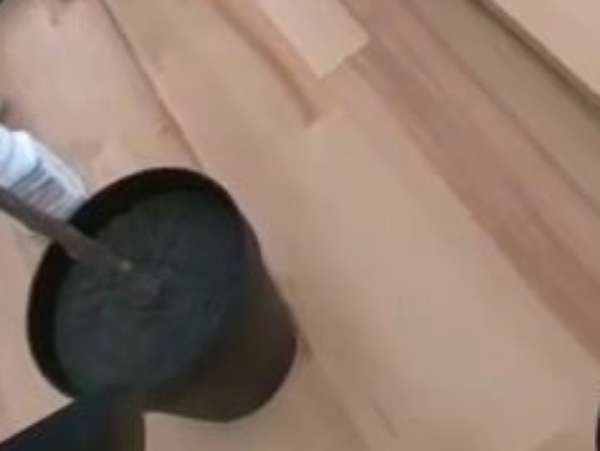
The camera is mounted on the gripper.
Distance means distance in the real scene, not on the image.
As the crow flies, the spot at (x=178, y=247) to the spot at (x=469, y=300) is 149 mm.
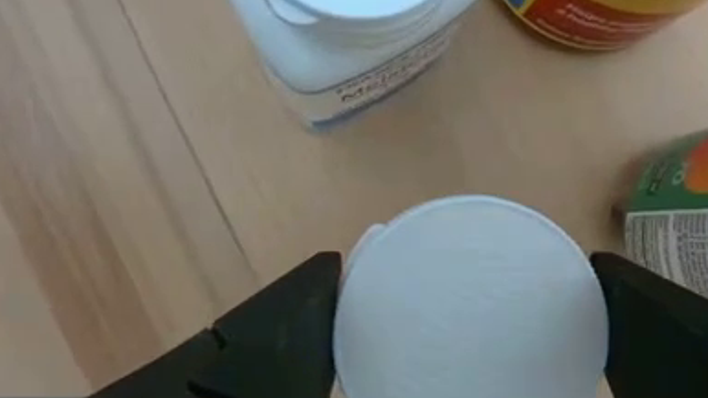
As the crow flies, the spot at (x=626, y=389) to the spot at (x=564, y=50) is 123 mm.
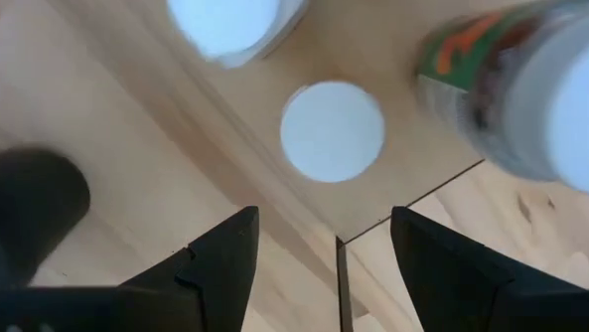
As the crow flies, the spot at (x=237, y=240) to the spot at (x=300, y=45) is 143 mm.
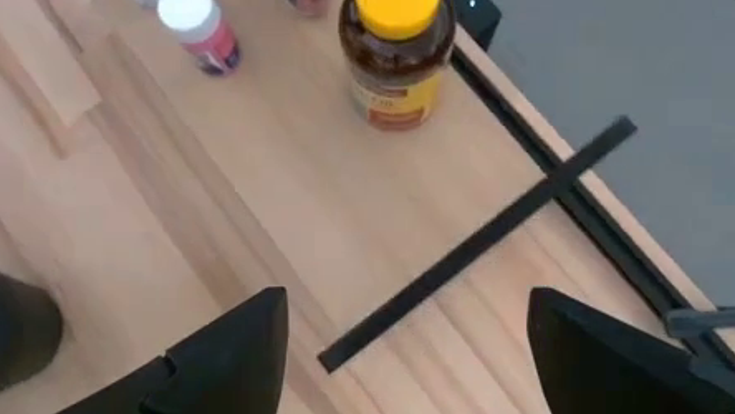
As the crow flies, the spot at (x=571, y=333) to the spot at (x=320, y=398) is 376 mm.
